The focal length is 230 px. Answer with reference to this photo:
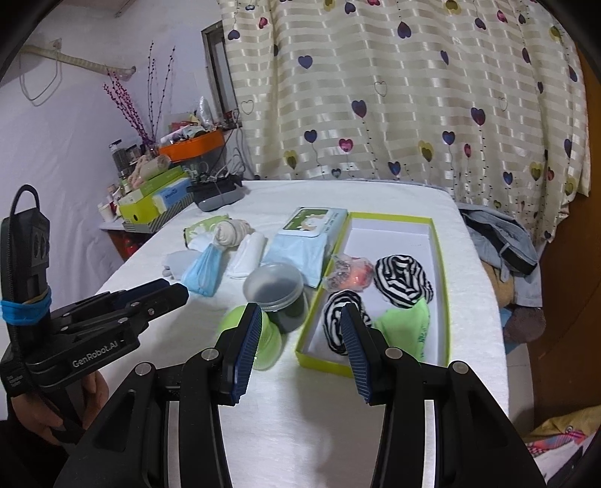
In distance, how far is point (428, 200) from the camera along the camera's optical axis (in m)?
0.469

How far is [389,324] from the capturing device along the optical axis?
0.759 ft

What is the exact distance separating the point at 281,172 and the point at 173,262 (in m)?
0.557

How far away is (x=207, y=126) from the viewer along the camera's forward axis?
0.845 metres

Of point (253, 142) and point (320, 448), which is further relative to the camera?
point (253, 142)

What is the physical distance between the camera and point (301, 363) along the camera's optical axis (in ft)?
0.726

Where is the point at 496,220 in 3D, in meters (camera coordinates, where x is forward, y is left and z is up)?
(0.507, -0.600, 0.094)

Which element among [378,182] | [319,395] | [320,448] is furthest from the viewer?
[378,182]

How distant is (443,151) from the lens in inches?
23.31

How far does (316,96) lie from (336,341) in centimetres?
72.8

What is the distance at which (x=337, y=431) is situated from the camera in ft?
0.534

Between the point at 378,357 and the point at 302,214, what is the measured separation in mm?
309

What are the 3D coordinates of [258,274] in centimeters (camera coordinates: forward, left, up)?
(27.6, 4.8, -2.8)

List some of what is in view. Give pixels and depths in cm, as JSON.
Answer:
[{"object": "green cloth", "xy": [404, 330], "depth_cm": 21.7}]

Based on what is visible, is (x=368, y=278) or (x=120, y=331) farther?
(x=368, y=278)

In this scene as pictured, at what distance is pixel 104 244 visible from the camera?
0.952 meters

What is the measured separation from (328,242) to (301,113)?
579mm

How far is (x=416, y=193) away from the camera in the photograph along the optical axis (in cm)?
49.9
